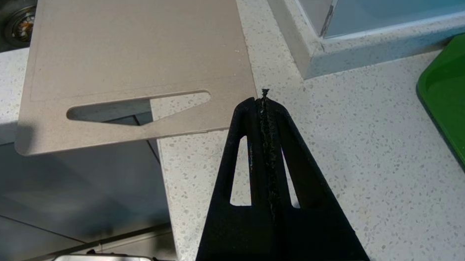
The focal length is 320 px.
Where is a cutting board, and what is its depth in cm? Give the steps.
Location: (138, 37)
Opposite edges: (30, 49), (239, 21)
Apparent span = sqrt((239 - 30)^2 + (49 - 21)^2) = 211 px
True span: about 24.4 cm
Distance from the camera = focal length * true span / apparent span = 320 * 24.4 / 211 = 37.0 cm
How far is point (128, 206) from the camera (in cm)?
73.3
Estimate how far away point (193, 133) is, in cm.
31.7
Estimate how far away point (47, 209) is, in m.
0.610
